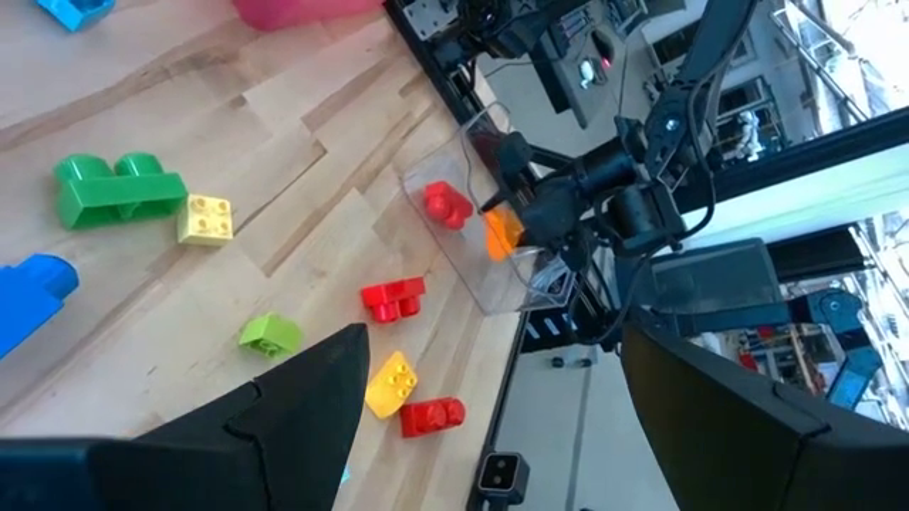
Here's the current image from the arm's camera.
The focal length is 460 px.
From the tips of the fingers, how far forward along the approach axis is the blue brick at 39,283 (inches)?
Close to 4.9 inches.
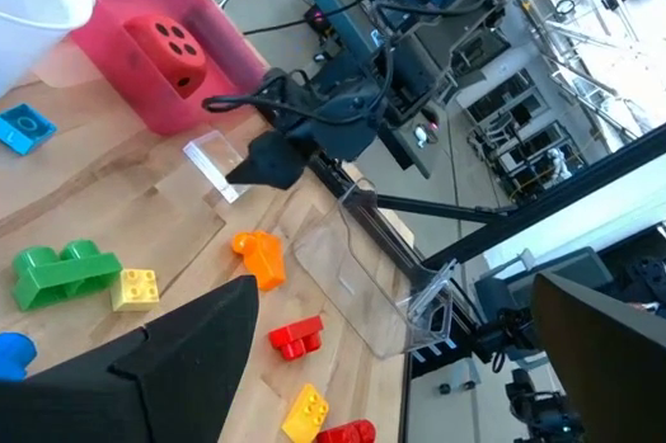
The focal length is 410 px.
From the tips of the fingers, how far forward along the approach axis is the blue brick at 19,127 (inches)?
Close to 9.9 inches.
